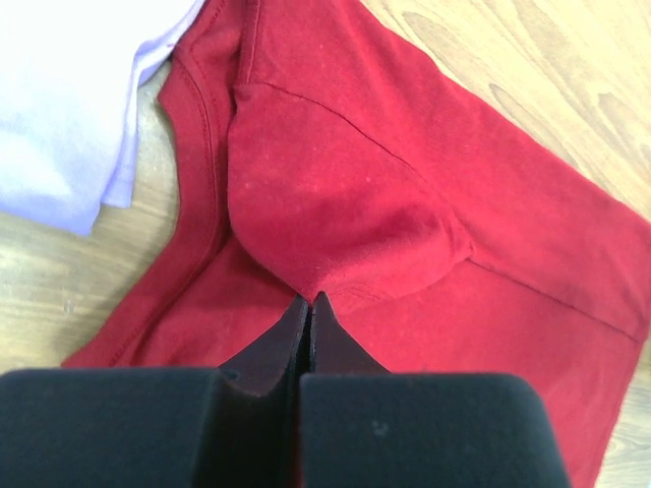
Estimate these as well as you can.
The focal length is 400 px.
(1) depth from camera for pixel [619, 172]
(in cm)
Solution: 42.8cm.
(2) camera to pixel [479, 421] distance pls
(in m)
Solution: 0.030m.
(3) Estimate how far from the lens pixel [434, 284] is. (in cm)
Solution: 31.3cm.
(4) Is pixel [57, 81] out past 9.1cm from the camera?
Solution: Yes.
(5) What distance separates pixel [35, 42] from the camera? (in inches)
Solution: 5.6in.
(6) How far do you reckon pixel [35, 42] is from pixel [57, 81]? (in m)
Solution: 0.014m.
